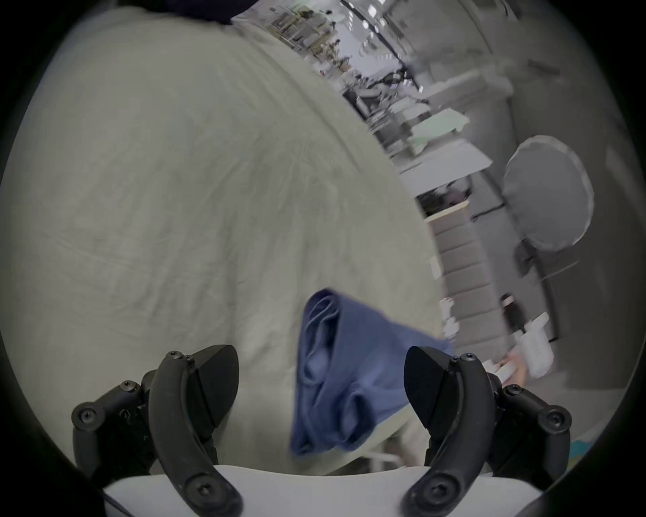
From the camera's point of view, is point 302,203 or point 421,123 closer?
point 302,203

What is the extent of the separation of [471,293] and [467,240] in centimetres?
38.2

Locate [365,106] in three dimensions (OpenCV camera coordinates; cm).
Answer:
(84.6, -302.7, 296.0)

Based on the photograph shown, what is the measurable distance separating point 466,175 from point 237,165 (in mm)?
3254

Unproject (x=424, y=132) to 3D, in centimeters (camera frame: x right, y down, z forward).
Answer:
(217.7, -274.2, 316.0)

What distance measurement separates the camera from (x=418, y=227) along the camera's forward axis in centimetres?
83.2

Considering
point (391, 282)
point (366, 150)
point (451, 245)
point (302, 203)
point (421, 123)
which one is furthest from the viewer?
point (421, 123)

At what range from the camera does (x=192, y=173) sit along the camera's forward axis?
0.11 meters

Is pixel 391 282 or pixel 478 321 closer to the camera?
pixel 391 282

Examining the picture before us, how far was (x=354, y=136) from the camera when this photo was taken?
477 millimetres

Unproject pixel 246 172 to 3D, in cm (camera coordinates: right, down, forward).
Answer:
(-6.6, -7.6, 14.7)

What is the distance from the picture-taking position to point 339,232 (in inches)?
8.88

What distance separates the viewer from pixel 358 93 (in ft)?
9.07

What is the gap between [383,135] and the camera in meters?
4.47

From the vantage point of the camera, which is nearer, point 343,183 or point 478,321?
point 343,183

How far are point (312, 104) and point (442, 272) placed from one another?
4.024 ft

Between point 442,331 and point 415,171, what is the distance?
10.921 ft

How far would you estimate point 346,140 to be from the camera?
392mm

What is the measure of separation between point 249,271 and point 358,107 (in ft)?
13.43

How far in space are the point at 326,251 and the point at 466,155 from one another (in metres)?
3.72

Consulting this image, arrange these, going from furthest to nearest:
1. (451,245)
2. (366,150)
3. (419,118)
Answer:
(419,118), (451,245), (366,150)

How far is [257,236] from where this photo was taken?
13.9cm

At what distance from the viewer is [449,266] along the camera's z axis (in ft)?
3.65
